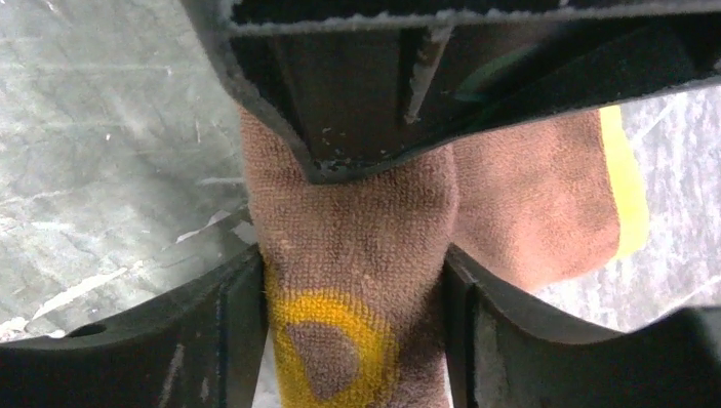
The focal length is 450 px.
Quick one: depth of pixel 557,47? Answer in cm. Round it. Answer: Approx. 7 cm.
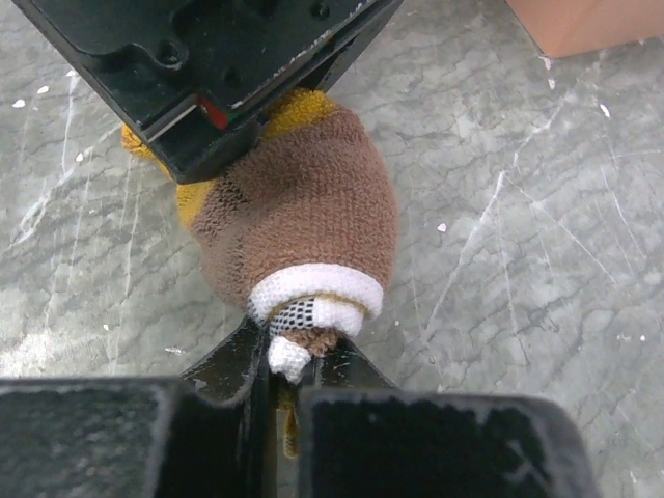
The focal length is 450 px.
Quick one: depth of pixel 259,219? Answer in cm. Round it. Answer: Approx. 11 cm.
